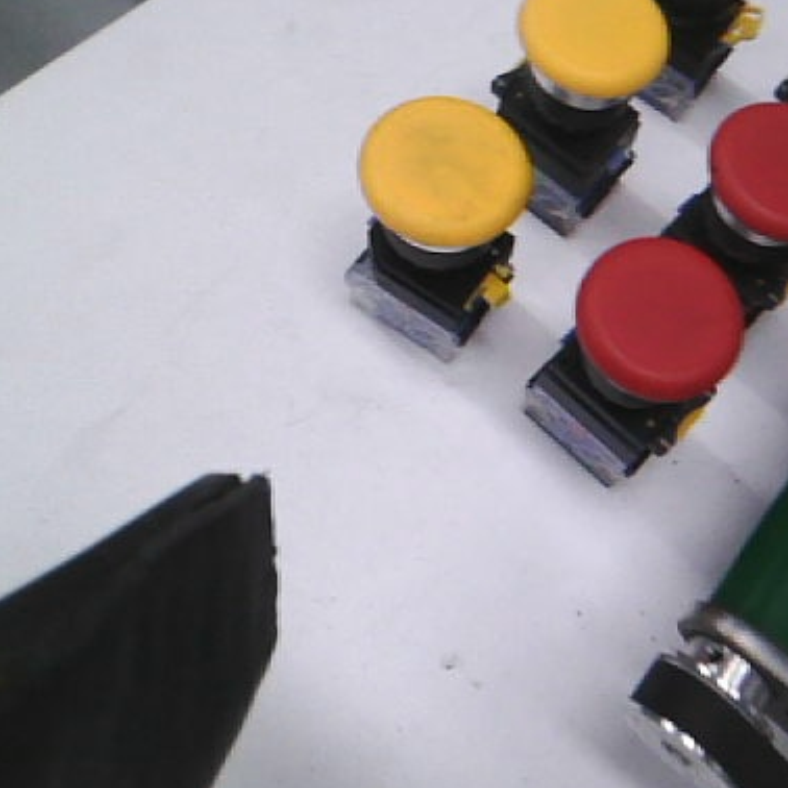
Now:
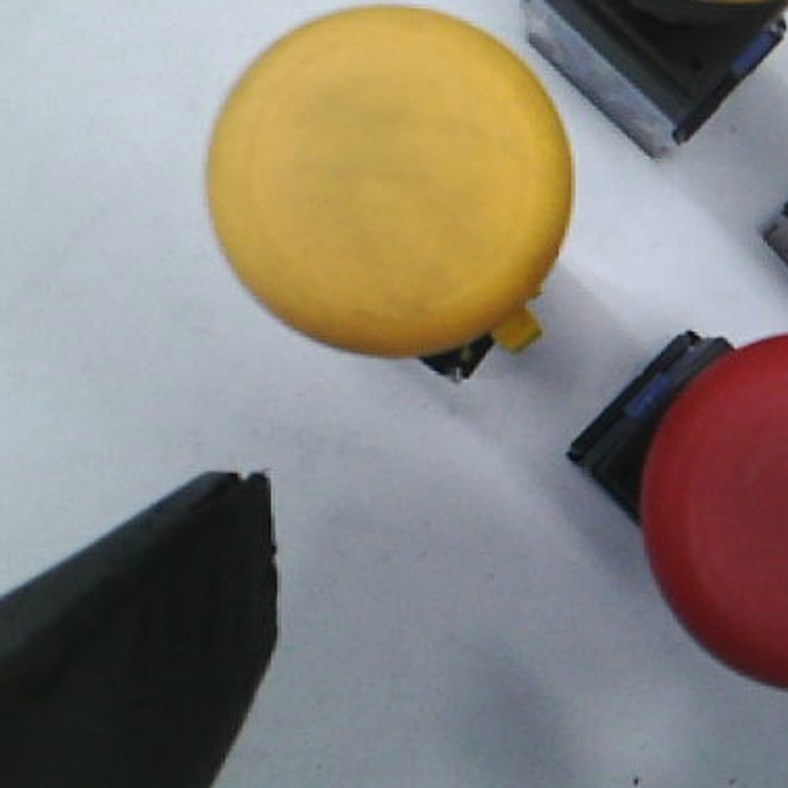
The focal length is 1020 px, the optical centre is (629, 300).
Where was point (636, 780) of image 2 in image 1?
[579, 613]
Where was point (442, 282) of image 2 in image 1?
[473, 207]
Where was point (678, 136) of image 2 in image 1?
[579, 212]
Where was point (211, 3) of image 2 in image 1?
[298, 158]
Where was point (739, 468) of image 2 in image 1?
[620, 288]
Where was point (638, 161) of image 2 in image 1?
[556, 241]
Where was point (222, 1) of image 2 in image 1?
[304, 157]
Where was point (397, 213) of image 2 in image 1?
[451, 178]
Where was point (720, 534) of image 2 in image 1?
[613, 317]
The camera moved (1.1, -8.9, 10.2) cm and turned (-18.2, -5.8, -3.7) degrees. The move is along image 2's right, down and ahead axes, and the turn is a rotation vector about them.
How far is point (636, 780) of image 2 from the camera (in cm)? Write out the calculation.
Same point in image 1: (579, 613)
Lens distortion: small
Without the rotation = (579, 613) rotated by (18.2, 5.8, 3.7) degrees = (674, 279)
Shift in y = 279 − 780 = -501 px
Pixels from centre = 279 − 300 = -21 px
Depth = (focal length × move down − pixels from centre × move ahead) / shift = (1020 × (-8.9) − (-21) × 10.2) / (-501) = (-9078 − (-214.2)) / (-501) = -8863.8 / (-501) = 17.7 cm
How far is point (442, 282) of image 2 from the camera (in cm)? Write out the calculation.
Same point in image 1: (473, 207)
Lens distortion: small
Without the rotation = (473, 207) rotated by (18.2, 5.8, 3.7) degrees = (587, -146)
Shift in y = -146 − 282 = -428 px
Pixels from centre = -146 − 300 = -446 px
Depth = (focal length × move down − pixels from centre × move ahead) / shift = (1020 × (-8.9) − (-446) × 10.2) / (-428) = (-9078 − (-4549.2)) / (-428) = -4528.8 / (-428) = 10.6 cm
